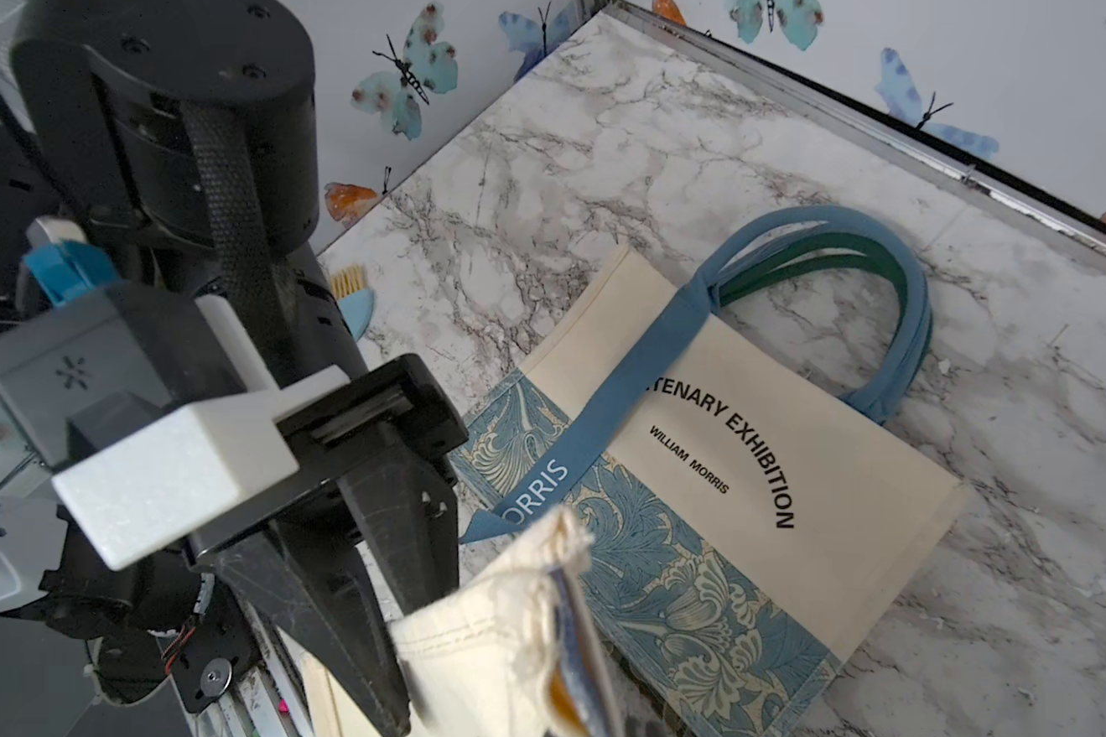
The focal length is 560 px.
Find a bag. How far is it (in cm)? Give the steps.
Location: (761, 512)
Edges: (580, 298), (902, 587)
Size in pixels = sqrt((902 - 580)**2 + (587 - 298)**2) = 433 px
True size ~ 34.3 cm
Depth = focal length * true size / size in pixels = 560 * 34.3 / 433 = 44.4 cm
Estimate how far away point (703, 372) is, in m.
0.483
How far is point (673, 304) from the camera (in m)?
0.504
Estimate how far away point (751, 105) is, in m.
0.611
